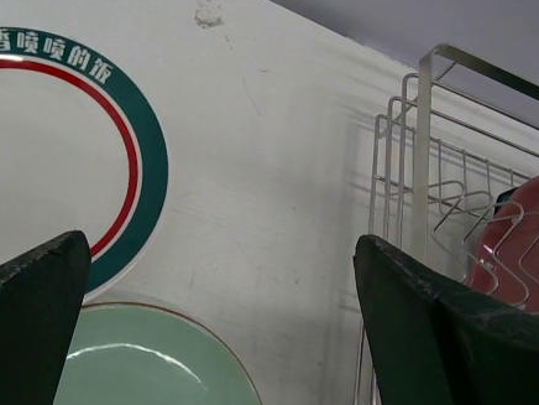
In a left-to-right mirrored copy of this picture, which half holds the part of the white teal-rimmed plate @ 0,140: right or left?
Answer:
Right
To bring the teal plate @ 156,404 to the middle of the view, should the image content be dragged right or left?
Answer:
Right
